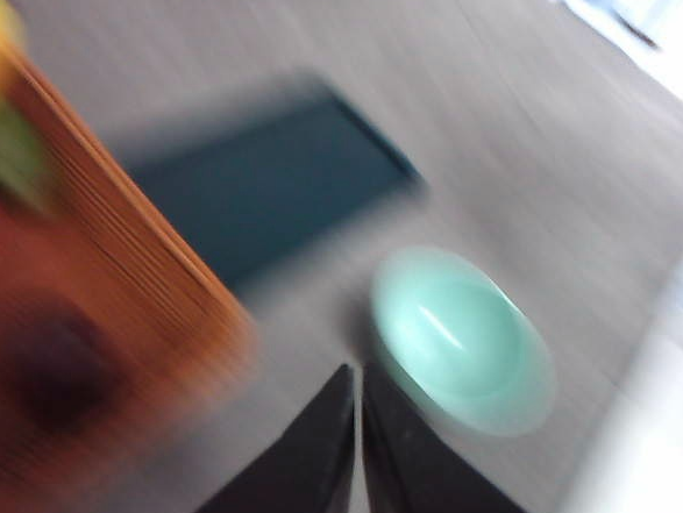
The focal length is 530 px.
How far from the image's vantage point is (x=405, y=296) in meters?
0.434

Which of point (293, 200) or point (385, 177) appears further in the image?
point (385, 177)

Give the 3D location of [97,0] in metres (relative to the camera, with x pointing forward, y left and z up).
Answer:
(0.574, 0.261, 0.274)

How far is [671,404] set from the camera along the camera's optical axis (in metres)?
0.472

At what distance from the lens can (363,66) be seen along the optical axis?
0.653 metres

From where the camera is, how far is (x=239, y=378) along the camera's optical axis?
15.00 inches

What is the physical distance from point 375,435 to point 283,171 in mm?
431

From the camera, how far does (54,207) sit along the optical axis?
1.333ft

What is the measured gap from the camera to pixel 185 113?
1.705 feet

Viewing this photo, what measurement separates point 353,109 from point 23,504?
47.3 cm

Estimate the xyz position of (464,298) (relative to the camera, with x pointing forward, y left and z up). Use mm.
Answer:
(438, -103, -35)

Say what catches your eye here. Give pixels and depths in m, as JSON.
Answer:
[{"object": "dark blob", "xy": [59, 373], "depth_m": 0.304}]

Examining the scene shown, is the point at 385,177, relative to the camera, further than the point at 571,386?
Yes

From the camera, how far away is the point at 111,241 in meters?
0.386

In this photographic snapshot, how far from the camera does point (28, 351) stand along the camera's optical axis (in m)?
0.299

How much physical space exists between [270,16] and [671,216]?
55.9 cm

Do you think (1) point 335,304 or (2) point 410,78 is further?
(2) point 410,78

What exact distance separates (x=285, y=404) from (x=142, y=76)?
0.359m
